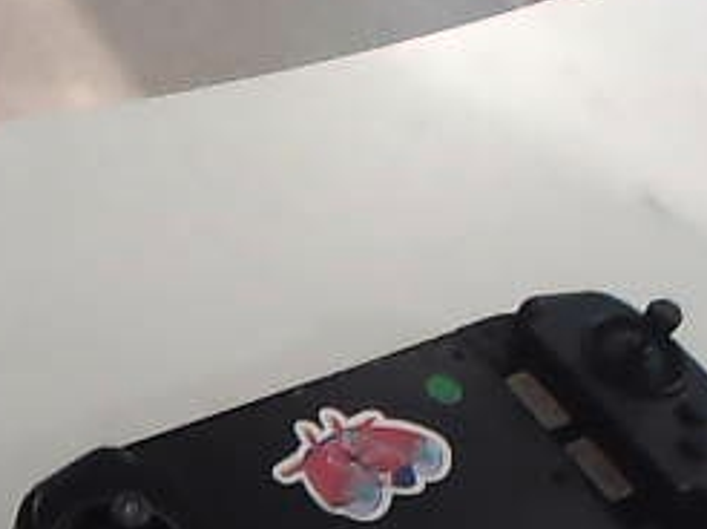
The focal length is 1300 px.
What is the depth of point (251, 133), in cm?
48.5
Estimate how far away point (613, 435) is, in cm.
36.7
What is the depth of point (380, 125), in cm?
50.6
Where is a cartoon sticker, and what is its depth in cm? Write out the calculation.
Location: (363, 458)
Endpoints: (300, 443), (425, 485)
Size in the image = sqrt((425 - 300)**2 + (485 - 443)**2) = 132 px
Physical size ~ 3.5 cm
Distance = focal length * physical size / size in the image = 1300 * 3.5 / 132 = 34.5 cm
